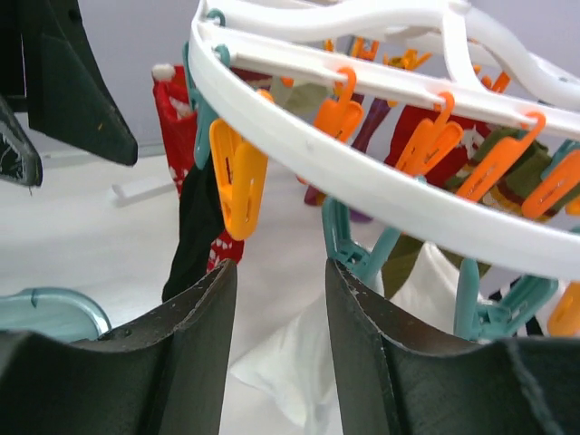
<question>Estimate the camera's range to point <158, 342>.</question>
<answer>The depth of point <158, 342> is 3 inches.</answer>
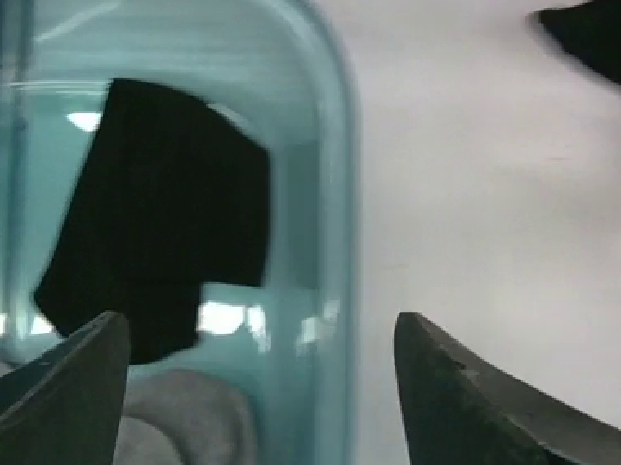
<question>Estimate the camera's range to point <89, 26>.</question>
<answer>The depth of point <89, 26> is 13 inches.</answer>
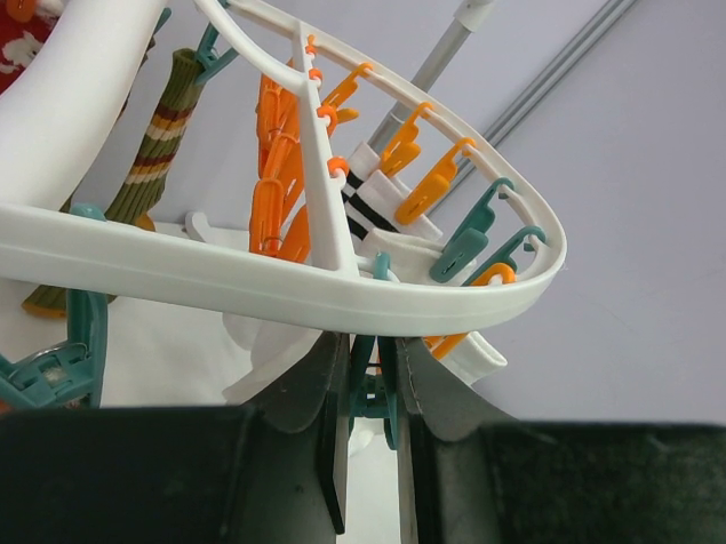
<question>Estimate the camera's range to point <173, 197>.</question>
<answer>The depth of point <173, 197> is 26 inches.</answer>
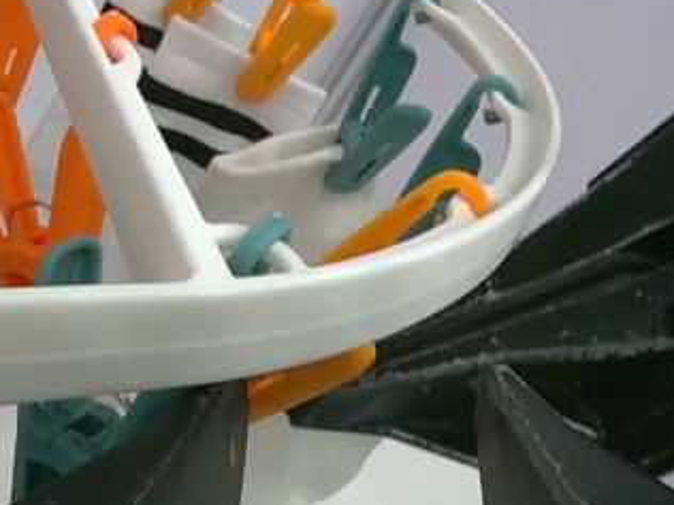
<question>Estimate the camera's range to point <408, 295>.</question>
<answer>The depth of point <408, 295> is 5 inches.</answer>
